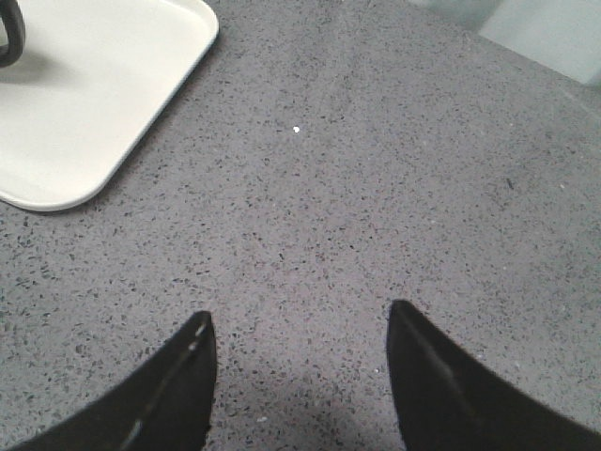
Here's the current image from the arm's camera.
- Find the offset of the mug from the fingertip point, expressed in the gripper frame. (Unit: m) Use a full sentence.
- Measured from the fingertips in the gripper frame, the mug lies 0.162 m to the left, 0.084 m up and 0.185 m forward.
